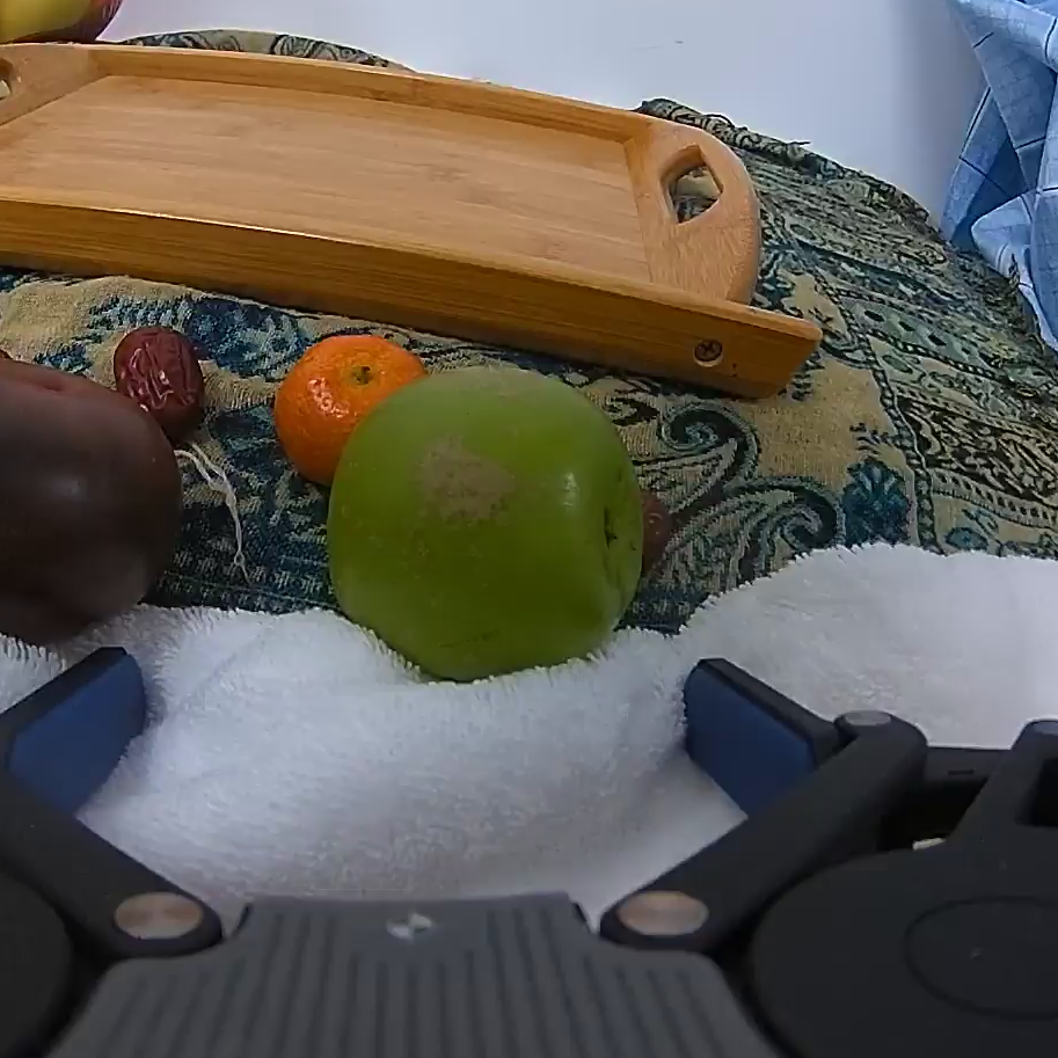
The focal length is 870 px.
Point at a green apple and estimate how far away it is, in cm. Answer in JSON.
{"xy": [484, 508], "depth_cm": 13.6}
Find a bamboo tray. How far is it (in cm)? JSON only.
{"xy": [491, 214], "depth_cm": 30.9}
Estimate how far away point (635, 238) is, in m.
0.31
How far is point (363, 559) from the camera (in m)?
0.15
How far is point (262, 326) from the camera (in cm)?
23.7
